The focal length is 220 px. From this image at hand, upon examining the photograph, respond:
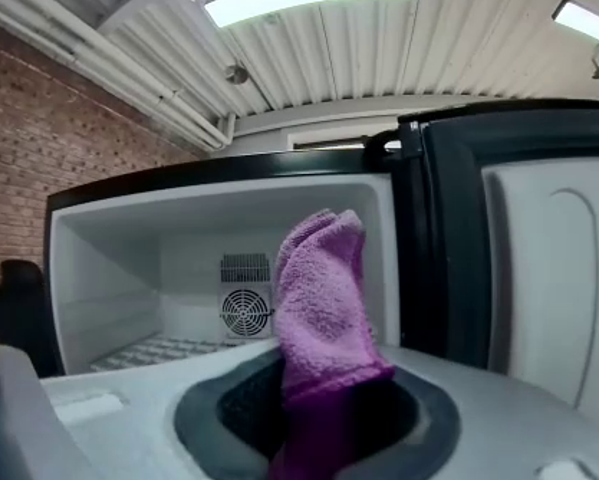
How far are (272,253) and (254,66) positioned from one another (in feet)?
6.53

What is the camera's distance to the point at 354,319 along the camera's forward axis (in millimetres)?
87

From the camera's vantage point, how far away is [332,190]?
0.14 m

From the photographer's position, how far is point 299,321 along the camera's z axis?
9.0cm

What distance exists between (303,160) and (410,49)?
6.833 ft

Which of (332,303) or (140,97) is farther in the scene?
(140,97)

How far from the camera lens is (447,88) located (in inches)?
65.43

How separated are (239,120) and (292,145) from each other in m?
0.72

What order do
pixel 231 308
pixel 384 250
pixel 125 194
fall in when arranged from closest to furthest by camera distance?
1. pixel 384 250
2. pixel 125 194
3. pixel 231 308

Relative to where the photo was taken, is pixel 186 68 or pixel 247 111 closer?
pixel 186 68

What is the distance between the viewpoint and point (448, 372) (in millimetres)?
64

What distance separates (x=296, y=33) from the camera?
1224 mm

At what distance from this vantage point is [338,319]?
0.09 metres

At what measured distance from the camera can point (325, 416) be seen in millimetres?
77

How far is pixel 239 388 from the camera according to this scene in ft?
0.22

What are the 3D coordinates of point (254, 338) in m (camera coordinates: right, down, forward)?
(-0.071, 0.154, 0.324)

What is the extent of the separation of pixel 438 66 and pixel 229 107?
2.17 meters

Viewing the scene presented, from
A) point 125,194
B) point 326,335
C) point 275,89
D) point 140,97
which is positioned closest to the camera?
point 326,335

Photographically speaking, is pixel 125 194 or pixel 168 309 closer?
pixel 125 194

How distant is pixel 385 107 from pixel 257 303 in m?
2.38

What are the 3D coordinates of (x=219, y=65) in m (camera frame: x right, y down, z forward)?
(-0.720, -1.486, 1.508)

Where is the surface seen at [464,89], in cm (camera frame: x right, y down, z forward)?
(172.3, -159.3, 162.3)

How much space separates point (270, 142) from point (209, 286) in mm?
2381
